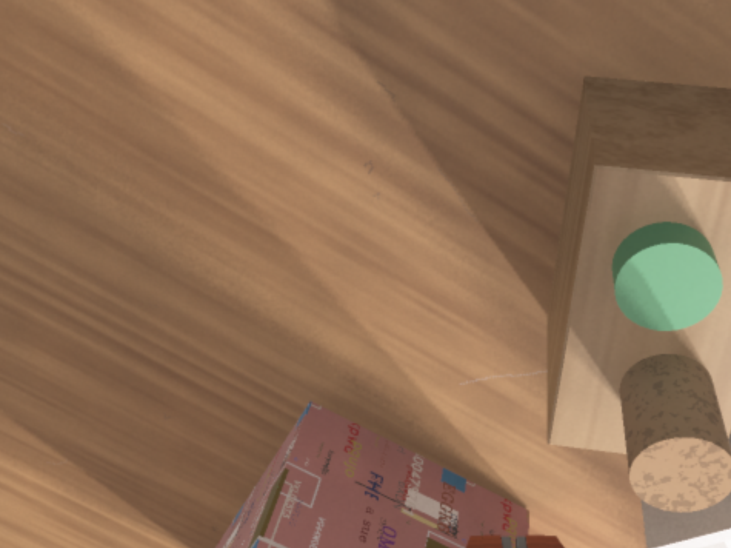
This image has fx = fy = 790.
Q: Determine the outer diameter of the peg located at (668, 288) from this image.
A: 18 millimetres
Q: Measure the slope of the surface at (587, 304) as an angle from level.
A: 0 deg
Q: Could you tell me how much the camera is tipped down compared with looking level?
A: 56 deg
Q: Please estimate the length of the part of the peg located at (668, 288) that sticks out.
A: 7 millimetres
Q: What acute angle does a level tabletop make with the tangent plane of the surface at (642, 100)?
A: 90 deg
